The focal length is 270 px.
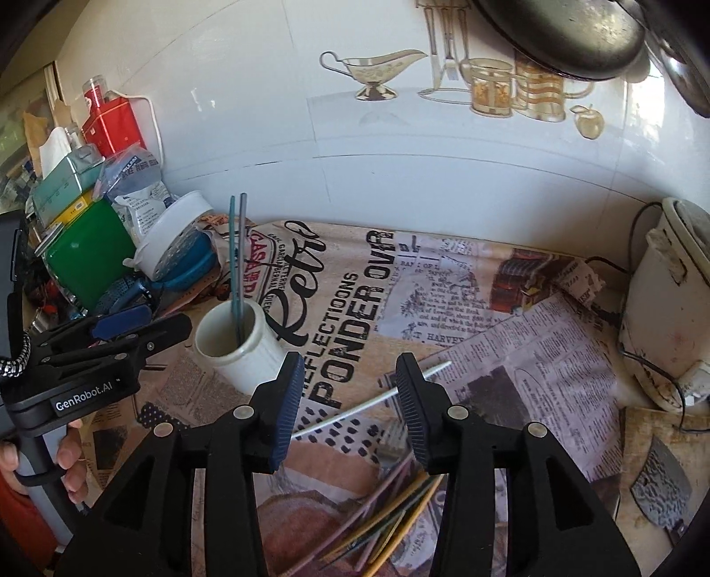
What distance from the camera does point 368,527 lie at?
18.7 cm

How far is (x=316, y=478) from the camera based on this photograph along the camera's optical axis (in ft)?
0.77

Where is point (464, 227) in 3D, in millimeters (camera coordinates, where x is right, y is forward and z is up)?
(174, 372, 97)

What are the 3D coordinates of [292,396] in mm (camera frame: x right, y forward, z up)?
(-19, 91, -36)

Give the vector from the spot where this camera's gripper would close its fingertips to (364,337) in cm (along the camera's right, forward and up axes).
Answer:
(2.1, 22.0, -2.1)

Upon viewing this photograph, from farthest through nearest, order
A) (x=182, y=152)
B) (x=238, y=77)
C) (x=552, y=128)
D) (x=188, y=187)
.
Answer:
1. (x=188, y=187)
2. (x=182, y=152)
3. (x=238, y=77)
4. (x=552, y=128)

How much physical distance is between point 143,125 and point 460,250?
669 millimetres

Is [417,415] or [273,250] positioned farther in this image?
[273,250]

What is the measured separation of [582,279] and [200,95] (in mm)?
667

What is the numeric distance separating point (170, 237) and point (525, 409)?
54.5 centimetres

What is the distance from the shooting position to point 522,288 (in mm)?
353

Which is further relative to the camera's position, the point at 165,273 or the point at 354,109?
the point at 165,273

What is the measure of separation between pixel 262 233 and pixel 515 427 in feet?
1.61

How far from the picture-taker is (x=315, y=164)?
0.38 meters

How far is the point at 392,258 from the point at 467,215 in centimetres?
14.1

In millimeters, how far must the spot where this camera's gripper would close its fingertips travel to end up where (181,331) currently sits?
96

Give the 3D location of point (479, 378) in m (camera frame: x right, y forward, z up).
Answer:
(0.152, 0.279, -0.098)

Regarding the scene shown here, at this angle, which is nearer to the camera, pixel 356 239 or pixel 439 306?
pixel 439 306

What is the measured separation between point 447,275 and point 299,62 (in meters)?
0.38

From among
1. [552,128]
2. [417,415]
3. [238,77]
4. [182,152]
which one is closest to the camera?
[417,415]

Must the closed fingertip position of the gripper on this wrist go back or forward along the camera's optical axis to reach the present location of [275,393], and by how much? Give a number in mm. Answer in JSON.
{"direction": "back", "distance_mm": 44}

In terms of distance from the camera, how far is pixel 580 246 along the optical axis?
303 millimetres

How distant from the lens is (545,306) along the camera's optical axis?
1.063 feet

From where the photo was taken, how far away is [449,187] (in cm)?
33.7

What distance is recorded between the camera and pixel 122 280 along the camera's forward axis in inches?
16.48

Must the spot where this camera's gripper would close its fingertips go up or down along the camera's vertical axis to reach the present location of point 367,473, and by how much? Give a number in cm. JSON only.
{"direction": "down", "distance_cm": 14.6}

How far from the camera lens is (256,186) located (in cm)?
44.4
